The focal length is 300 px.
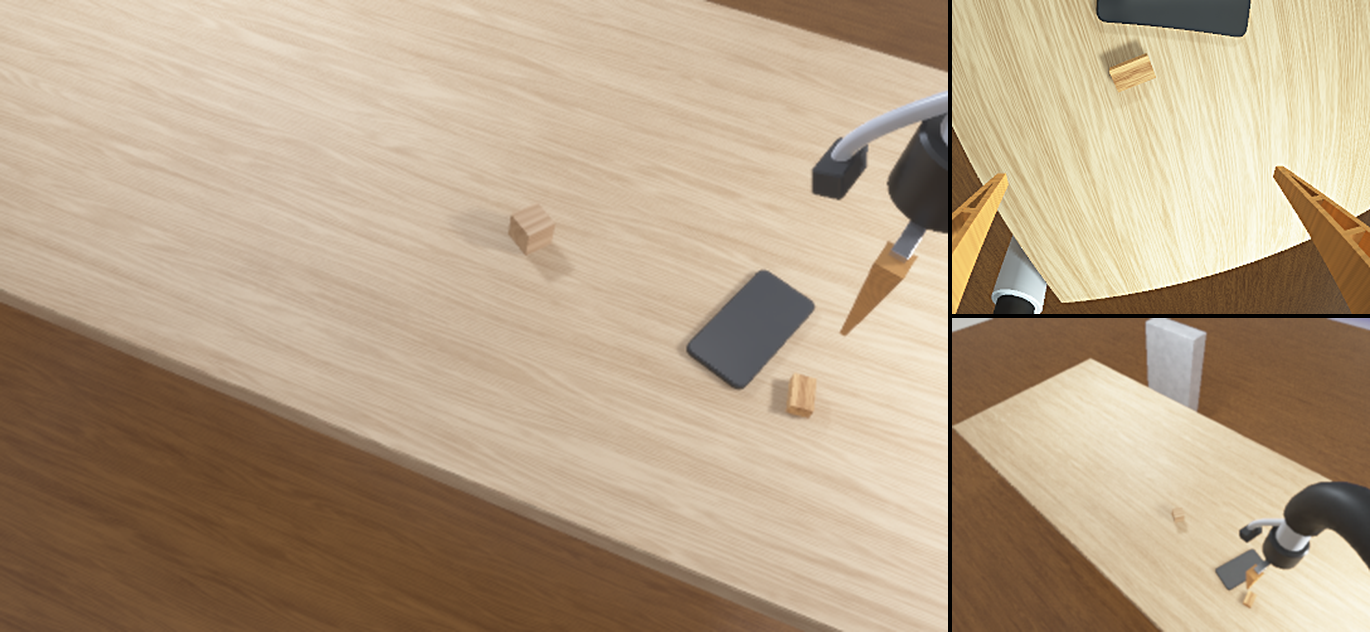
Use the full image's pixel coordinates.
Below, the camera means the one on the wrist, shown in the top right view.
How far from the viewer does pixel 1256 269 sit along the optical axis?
1.962 m

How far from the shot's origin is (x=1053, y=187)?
33.5cm

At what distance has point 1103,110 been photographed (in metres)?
0.297

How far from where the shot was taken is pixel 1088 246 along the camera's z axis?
0.391 m

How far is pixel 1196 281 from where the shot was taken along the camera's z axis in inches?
75.52

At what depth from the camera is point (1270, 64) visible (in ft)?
0.984

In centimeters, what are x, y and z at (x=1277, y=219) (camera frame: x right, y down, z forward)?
(17.5, 9.5, 42.0)

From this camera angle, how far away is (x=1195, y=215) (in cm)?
38.8

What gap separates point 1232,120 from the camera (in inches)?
12.81

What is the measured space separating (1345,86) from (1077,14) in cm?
33.3

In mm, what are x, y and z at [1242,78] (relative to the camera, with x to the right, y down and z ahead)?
(88, -80, 303)

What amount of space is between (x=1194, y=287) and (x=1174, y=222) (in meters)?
1.789
